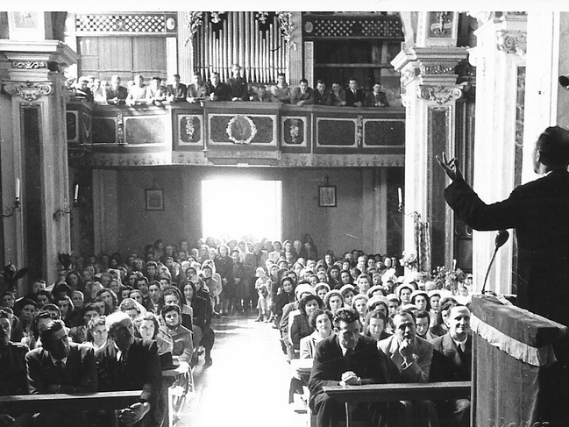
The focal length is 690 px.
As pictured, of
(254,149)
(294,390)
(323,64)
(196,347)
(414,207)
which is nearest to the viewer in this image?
(294,390)

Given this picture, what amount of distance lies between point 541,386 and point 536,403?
0.06m

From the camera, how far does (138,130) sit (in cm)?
1482

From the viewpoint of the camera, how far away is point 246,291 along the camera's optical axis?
14944mm

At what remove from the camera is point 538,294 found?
8.78ft

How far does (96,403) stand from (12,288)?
5.78 meters

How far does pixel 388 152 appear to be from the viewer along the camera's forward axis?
1502cm

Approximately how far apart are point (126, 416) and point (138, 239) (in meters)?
13.5

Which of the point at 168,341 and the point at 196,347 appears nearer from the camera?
the point at 168,341

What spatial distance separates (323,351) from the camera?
538 cm

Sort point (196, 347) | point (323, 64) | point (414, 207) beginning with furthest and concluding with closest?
1. point (323, 64)
2. point (414, 207)
3. point (196, 347)

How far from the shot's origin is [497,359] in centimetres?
252

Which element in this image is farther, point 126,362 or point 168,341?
point 168,341

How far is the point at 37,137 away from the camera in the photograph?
37.0 ft

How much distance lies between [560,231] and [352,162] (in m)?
12.4

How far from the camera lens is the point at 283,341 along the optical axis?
30.4 ft

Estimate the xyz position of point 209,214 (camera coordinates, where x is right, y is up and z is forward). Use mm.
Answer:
(-2020, -23, 18567)

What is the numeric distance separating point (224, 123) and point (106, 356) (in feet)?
31.2

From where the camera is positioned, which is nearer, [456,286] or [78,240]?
[456,286]

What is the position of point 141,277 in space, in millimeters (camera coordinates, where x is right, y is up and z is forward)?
(-2299, -1031, 11181)

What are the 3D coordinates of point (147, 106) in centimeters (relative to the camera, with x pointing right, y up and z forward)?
(-290, 227, 1474)

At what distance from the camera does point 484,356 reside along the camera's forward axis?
8.83ft

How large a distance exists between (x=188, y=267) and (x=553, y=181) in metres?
10.5
